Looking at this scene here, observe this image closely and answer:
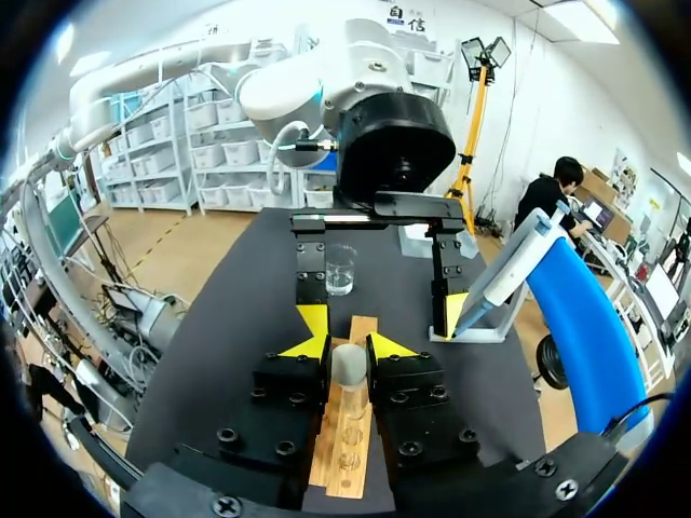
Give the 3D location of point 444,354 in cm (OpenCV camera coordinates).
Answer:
(16.4, 17.9, 34.5)

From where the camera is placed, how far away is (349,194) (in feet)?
0.519

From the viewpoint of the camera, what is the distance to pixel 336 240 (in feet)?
1.972

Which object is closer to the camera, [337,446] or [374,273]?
[337,446]

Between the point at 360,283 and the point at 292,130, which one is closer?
the point at 292,130

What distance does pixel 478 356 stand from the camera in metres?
0.336

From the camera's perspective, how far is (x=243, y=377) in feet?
0.954

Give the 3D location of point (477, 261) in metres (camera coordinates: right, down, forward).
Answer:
(0.350, 0.027, 0.556)

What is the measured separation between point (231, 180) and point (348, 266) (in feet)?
7.167

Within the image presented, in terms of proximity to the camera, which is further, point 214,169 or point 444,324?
point 214,169

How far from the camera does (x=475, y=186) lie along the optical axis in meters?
2.162

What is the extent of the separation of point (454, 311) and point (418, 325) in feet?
0.871

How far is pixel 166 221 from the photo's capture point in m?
2.019

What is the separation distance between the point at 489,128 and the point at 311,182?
6.241ft

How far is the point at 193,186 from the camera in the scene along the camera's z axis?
215.3 cm

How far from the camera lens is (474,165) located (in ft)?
6.638

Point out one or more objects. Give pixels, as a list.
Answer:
- stopper (348, 365)
- rack (343, 453)

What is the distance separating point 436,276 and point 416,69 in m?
1.767
